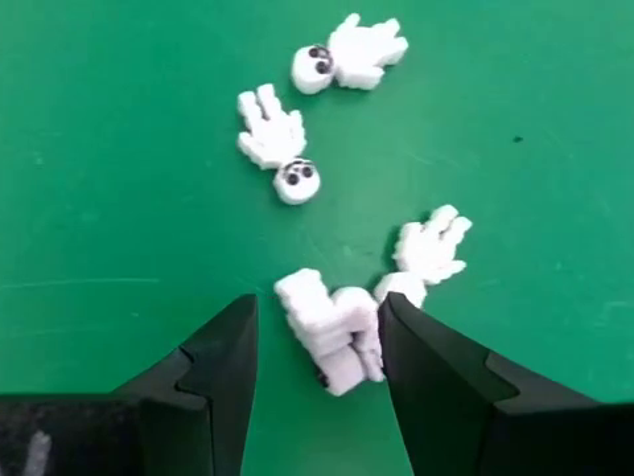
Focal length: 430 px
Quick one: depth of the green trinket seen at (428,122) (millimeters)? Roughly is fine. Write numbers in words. No green trinket in this image.
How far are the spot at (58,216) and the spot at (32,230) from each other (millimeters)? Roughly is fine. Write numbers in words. Eight millimetres.
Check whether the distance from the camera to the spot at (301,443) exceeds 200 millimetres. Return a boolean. False
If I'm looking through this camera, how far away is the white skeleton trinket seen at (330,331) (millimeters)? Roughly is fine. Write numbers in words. One hundred fourteen millimetres.
